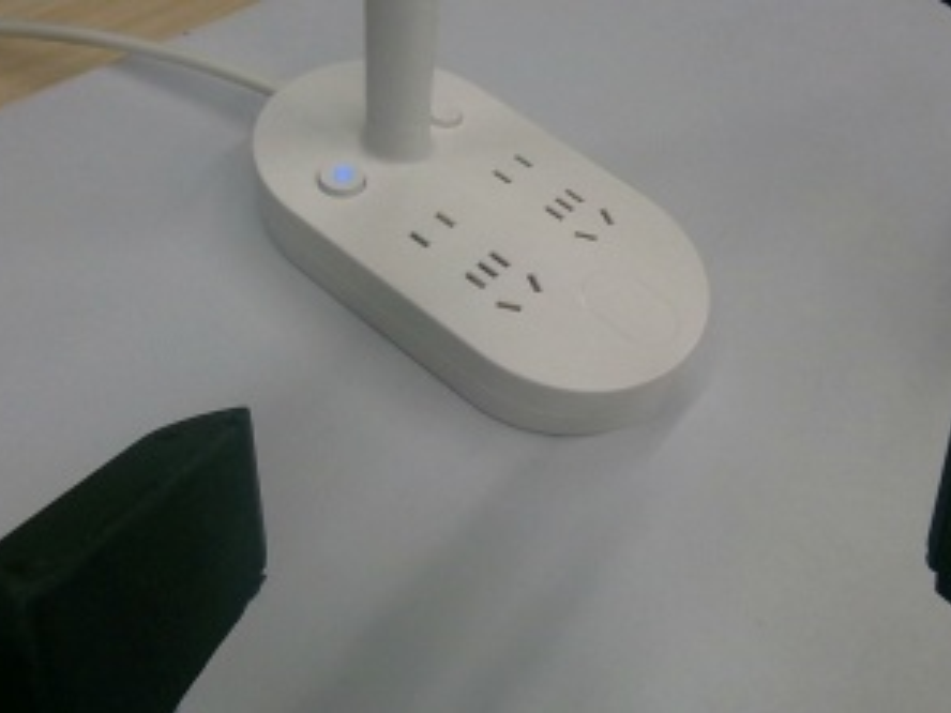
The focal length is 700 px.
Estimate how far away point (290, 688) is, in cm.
18.4
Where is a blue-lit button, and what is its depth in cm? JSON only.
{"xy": [338, 178], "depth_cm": 23.6}
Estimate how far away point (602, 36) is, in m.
0.366
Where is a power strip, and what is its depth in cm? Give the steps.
Location: (502, 258)
Endpoints: (267, 106), (673, 377)
Span in pixels = √((673 - 267)² + (377 - 106)²) = 488 px
Real span ≈ 17.4 cm
Depth = focal length × real span / span in pixels = 700 × 17.4 / 488 = 25.0 cm
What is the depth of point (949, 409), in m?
0.278
